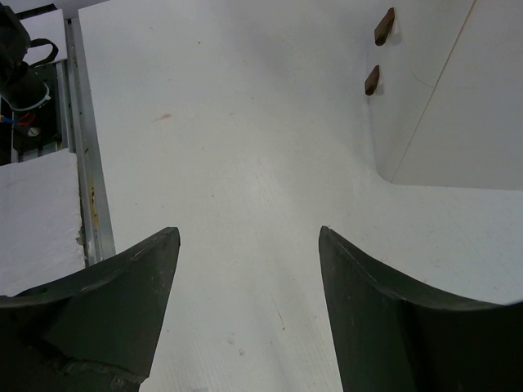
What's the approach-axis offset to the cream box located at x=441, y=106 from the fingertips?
16.7 centimeters.

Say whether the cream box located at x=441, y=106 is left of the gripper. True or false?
False.

